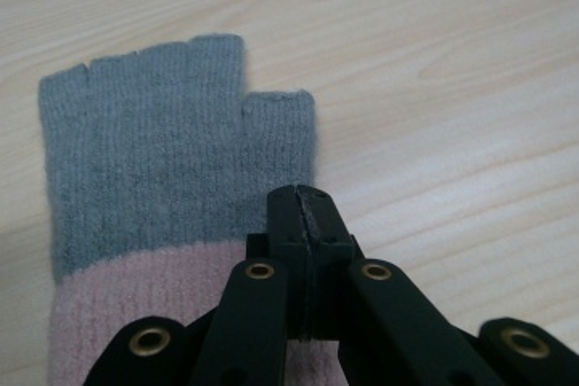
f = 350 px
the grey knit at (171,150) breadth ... 10.9 centimeters
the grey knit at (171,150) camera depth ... 13.7 centimeters
